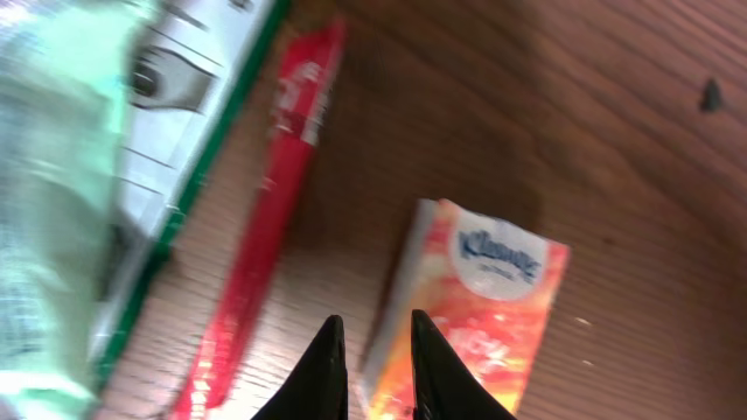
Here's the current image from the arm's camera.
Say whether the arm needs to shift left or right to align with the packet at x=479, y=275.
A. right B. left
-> A
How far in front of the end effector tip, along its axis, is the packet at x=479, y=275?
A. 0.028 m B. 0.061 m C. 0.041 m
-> A
